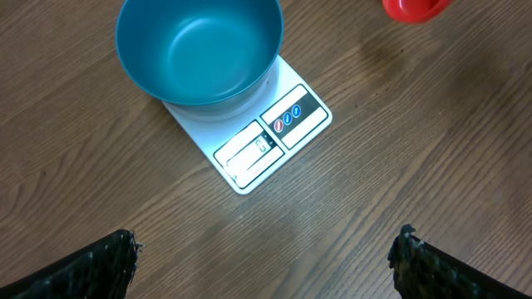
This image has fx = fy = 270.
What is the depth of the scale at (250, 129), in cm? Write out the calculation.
True size ~ 15.3 cm
Opposite edges: (202, 151), (297, 73)
Size in the image = sqrt((297 - 202)**2 + (151 - 73)**2) = 123 px
Distance = focal length * true size / size in the image = 270 * 15.3 / 123 = 33.6 cm
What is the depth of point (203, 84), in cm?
32.3
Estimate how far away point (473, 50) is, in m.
0.372
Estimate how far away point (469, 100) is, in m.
0.356
